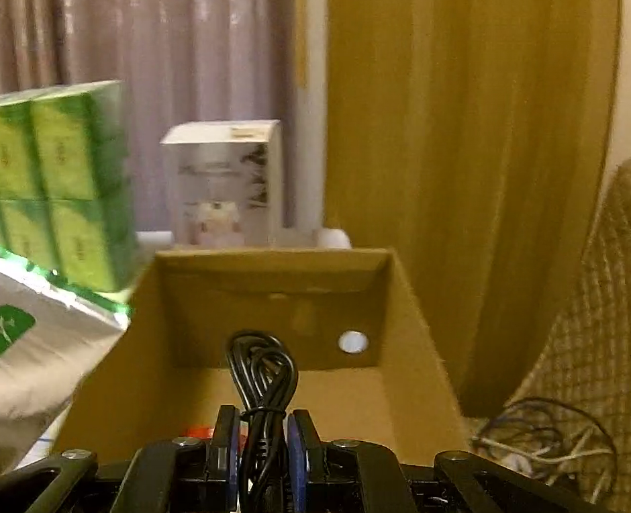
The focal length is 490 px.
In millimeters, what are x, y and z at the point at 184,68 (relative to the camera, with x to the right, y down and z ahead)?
(-388, -582, 1434)

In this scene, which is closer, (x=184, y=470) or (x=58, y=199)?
(x=184, y=470)

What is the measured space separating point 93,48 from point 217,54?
0.402m

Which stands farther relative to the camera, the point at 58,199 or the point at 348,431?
the point at 58,199

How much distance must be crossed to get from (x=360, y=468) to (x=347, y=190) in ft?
2.312

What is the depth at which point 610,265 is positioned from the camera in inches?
26.65

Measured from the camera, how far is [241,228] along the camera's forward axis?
62.8cm

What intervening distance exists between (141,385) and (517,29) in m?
0.710

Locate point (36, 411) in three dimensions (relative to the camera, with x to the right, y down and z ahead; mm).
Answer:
(-102, 56, 158)

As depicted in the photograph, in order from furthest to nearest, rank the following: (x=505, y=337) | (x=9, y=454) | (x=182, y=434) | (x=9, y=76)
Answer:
(x=9, y=76) > (x=505, y=337) > (x=182, y=434) > (x=9, y=454)

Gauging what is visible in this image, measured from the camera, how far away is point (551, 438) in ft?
2.404

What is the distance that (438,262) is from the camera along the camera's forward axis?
84.1 centimetres

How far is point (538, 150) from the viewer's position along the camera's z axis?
30.06 inches

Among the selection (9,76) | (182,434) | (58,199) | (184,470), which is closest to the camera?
(184,470)

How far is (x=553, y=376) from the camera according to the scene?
2.571 ft

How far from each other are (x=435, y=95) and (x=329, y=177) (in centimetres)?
20.7

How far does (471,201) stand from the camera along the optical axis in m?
0.795

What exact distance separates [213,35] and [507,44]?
97.8 cm

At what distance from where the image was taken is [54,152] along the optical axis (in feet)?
1.725

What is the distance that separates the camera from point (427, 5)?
65.7 centimetres

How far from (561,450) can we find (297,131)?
1156 millimetres

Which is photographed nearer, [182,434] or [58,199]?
[182,434]

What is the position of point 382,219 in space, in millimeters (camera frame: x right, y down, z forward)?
(107, -59, 797)
